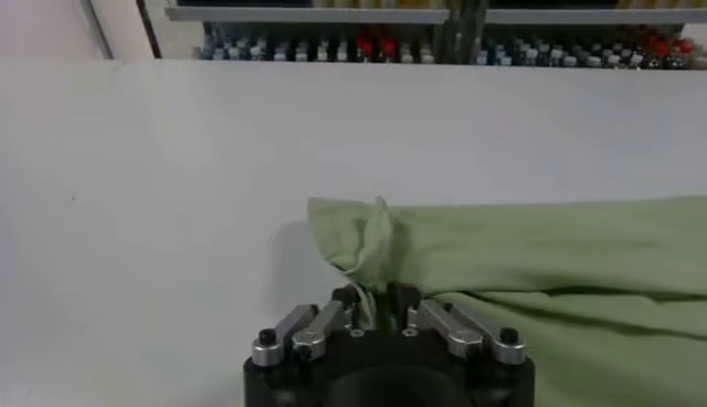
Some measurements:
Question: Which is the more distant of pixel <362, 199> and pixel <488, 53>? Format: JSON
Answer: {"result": "pixel <488, 53>"}

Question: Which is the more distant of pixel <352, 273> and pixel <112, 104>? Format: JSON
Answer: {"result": "pixel <112, 104>"}

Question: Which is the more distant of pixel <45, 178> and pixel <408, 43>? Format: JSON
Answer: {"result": "pixel <408, 43>"}

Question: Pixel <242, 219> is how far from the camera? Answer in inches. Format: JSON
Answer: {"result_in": 11.6}

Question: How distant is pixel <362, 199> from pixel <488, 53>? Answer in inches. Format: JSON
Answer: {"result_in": 47.1}

